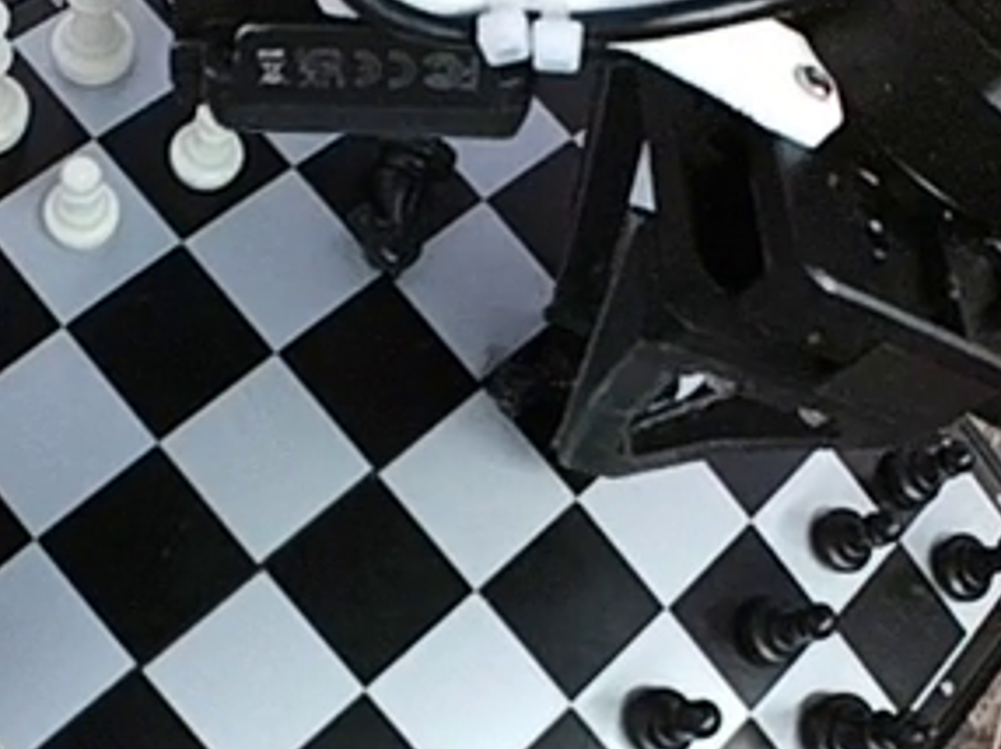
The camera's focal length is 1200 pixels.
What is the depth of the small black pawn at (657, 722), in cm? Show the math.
Physical span ≈ 2.0 cm
Opposite edges: (624, 722), (719, 722)
Span in pixels = 719 - 624 = 95 px
Distance = focal length × physical span / span in pixels = 1200 × 2.0 / 95 = 25.3 cm
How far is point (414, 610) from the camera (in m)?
0.245
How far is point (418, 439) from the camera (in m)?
0.254
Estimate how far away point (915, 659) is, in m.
0.273
